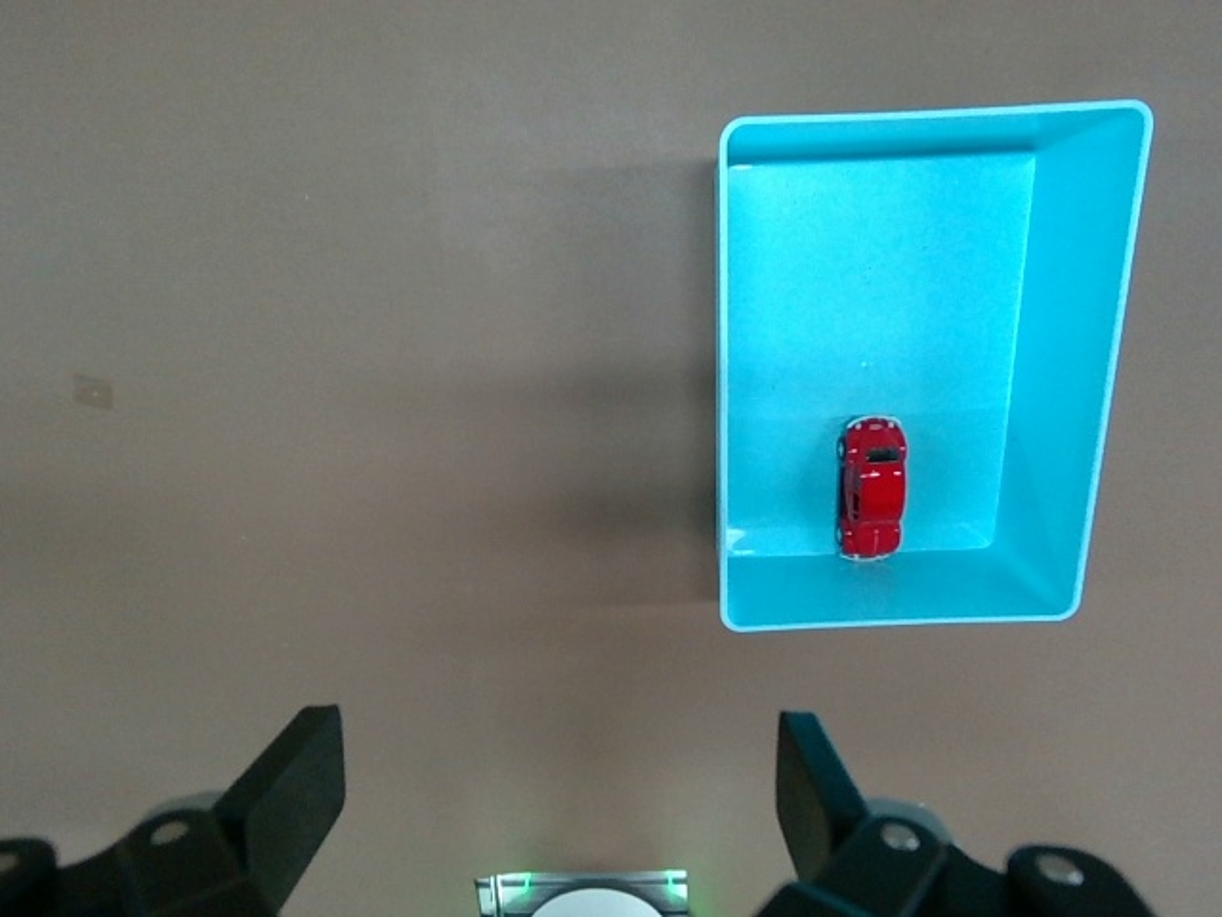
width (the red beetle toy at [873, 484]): 4.7 centimetres
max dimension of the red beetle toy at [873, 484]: 10.7 centimetres
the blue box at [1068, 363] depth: 48.4 centimetres
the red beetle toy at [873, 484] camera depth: 53.4 centimetres
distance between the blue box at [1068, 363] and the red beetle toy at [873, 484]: 14.7 centimetres
